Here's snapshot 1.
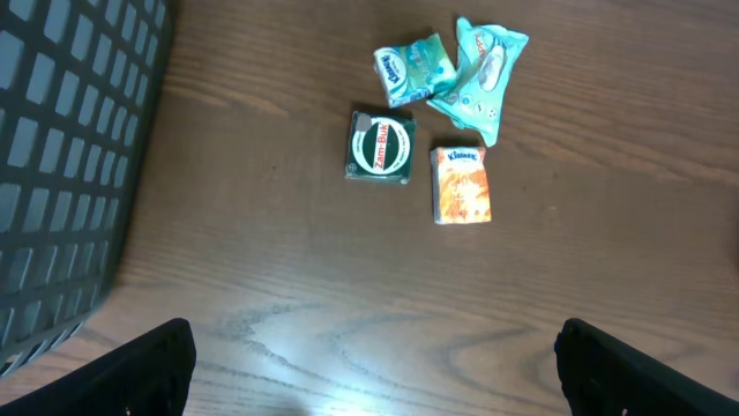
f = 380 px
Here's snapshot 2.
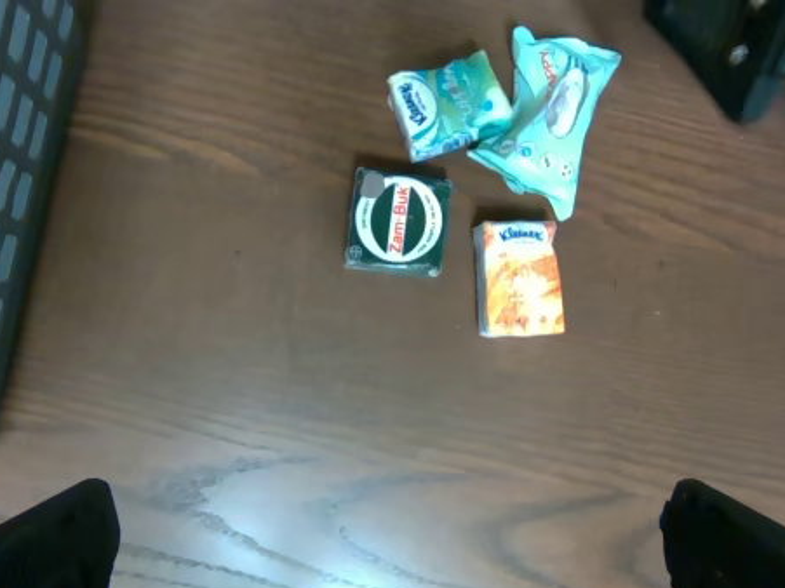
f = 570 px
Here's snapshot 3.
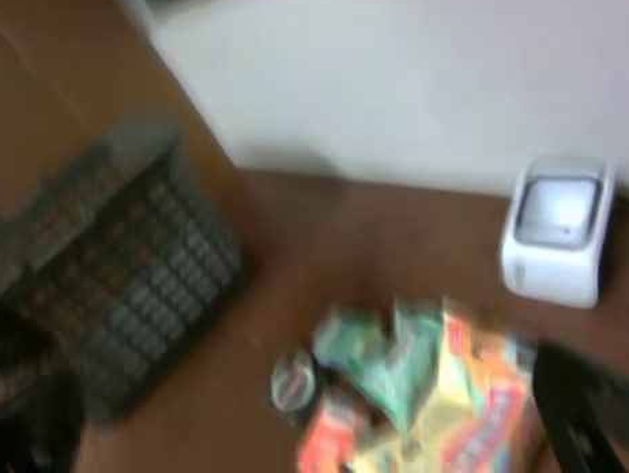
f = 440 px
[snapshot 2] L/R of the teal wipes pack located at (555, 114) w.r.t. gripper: right
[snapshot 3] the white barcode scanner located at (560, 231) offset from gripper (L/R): 267 millimeters to the right
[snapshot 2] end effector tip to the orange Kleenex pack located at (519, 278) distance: 280 millimeters
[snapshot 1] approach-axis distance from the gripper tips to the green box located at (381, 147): 280 millimeters
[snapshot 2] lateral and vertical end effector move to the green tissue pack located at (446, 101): 38 millimeters to the right and 36 millimeters up
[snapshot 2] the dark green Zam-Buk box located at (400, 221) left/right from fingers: 10 millimeters to the right
